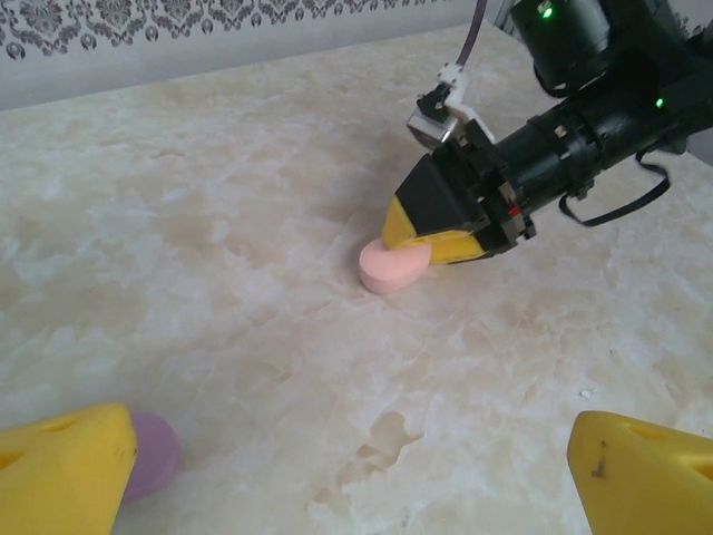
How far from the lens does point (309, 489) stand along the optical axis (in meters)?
0.252

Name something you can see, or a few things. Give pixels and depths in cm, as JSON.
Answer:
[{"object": "pink case", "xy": [393, 270], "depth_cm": 33.0}]

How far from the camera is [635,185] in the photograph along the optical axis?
506 mm

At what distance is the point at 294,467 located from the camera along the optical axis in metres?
0.258

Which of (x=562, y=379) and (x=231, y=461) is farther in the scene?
(x=562, y=379)

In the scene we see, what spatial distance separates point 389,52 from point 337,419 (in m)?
0.508

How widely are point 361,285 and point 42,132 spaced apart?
1.041 feet

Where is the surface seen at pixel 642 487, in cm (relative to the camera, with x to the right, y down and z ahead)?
(4.6, 3.4, 6.8)

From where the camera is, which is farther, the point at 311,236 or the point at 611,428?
the point at 311,236

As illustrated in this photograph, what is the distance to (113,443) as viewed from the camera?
0.087 meters

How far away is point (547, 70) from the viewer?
0.278 meters

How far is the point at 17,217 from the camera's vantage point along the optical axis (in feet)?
1.079

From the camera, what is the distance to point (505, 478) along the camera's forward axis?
0.276 metres

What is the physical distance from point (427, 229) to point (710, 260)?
35.6 cm

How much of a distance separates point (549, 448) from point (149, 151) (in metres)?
0.404

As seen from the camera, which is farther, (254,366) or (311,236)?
(311,236)

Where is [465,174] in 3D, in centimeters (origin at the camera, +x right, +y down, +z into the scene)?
(7.8, -6.5, 29.3)

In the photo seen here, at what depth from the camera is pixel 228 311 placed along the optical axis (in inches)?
12.33
